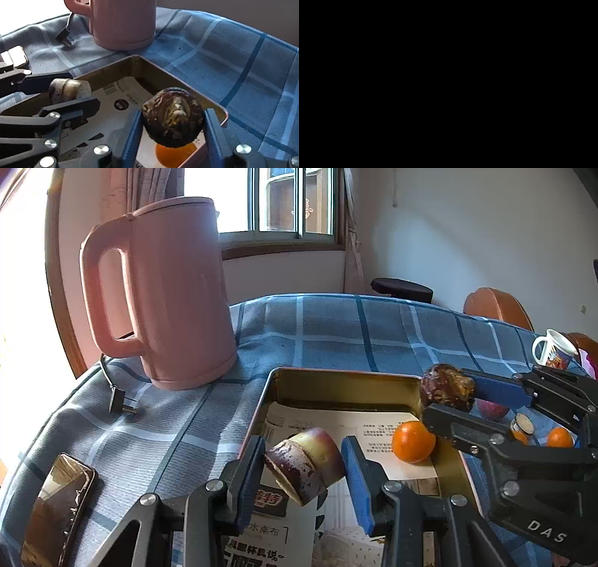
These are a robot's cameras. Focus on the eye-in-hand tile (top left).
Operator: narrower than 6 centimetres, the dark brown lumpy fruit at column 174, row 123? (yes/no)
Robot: yes
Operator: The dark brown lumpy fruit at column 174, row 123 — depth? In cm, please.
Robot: 10.3
